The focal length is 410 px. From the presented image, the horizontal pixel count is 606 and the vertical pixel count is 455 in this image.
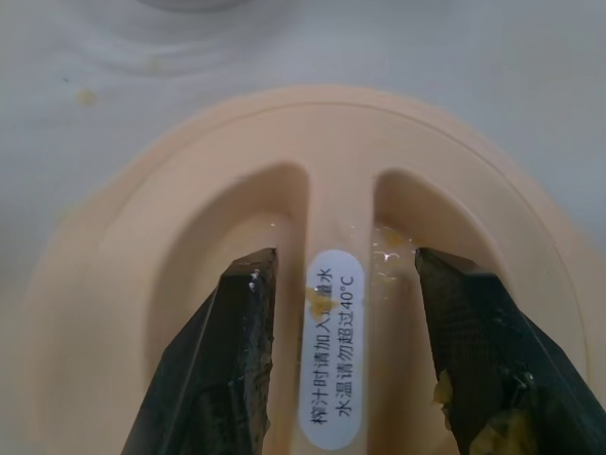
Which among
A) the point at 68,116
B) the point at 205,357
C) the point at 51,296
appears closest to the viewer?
the point at 205,357

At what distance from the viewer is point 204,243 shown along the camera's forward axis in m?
0.101

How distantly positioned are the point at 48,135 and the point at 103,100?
2.1 centimetres

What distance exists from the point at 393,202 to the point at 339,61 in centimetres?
6.4

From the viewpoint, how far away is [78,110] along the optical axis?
134 millimetres

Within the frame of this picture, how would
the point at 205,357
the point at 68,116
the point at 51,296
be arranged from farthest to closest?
the point at 68,116
the point at 51,296
the point at 205,357

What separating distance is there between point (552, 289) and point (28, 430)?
0.135 metres

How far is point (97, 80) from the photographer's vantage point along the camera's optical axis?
0.138 m

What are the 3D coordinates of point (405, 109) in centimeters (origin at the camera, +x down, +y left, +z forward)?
(-3.2, -2.8, 10.9)

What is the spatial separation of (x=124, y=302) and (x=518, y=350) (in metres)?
0.079

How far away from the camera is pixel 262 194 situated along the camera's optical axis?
0.103m

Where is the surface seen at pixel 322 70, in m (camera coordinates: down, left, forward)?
(-0.054, -0.006, 0.139)

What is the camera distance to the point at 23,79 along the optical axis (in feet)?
0.450

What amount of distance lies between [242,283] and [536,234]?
0.072m

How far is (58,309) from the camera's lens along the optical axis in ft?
0.297

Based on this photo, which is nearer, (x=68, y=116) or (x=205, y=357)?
(x=205, y=357)

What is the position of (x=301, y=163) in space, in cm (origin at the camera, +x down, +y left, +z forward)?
(-1.6, 0.0, 10.0)

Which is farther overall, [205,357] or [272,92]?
[272,92]

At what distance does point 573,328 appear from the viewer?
0.090 m

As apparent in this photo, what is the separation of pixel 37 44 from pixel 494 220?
160 mm

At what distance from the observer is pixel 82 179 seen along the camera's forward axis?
12.6 cm

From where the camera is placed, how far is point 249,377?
0.070 meters
